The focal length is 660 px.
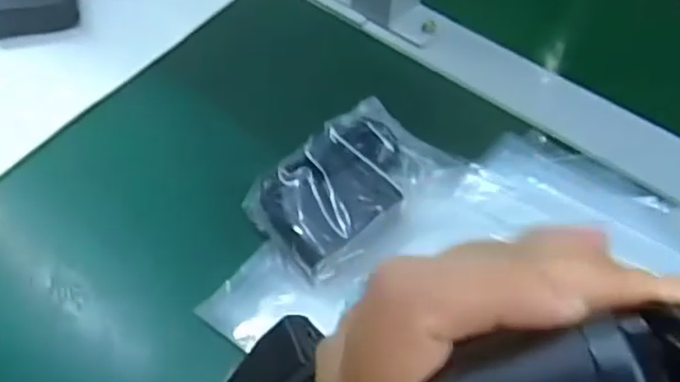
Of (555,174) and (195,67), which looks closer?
(555,174)

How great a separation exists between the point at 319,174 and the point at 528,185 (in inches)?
5.17

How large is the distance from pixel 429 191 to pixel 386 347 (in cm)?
30.5

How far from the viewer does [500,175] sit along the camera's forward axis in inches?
17.06

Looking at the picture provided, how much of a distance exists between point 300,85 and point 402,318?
425 mm

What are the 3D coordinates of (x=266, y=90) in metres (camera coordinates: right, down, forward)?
(-0.061, -0.079, 0.534)

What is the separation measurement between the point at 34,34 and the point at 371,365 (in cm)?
48.9

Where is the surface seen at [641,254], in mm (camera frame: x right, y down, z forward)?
(169, 38, 398)

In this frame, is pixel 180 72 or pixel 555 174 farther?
pixel 180 72

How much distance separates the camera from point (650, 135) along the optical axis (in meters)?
0.466

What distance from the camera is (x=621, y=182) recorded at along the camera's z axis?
43.8 cm

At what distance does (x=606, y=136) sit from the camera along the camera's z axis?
476mm

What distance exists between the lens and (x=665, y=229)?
1.346 feet

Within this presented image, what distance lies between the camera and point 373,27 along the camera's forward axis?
54.0 cm

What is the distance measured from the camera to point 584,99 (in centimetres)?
49.6

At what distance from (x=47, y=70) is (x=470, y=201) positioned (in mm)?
350

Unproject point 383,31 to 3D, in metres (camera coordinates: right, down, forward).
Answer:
(0.031, -0.123, 0.539)

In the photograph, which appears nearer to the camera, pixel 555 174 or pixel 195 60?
pixel 555 174

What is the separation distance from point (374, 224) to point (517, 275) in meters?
0.259

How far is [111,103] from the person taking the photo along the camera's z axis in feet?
1.608

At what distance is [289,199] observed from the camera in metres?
0.397
